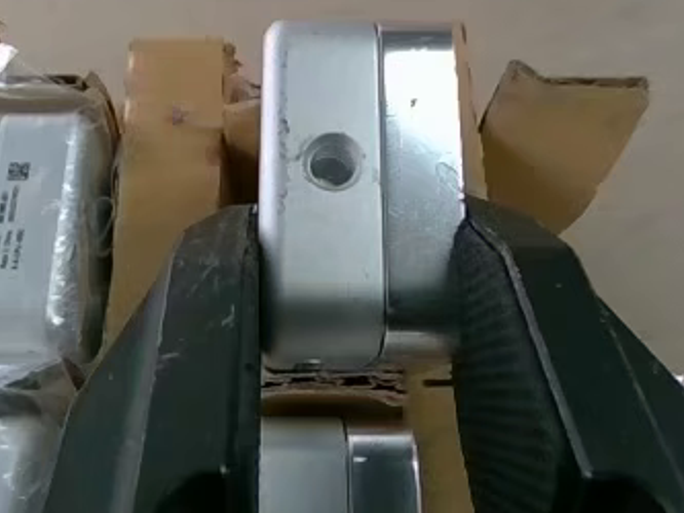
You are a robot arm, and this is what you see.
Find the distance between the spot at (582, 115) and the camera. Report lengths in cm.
12.9

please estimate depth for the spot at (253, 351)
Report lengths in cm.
7.1

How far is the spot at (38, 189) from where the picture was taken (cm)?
11.2

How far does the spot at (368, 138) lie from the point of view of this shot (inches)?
3.7

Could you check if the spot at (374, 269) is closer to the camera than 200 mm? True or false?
true

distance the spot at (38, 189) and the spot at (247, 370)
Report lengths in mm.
60

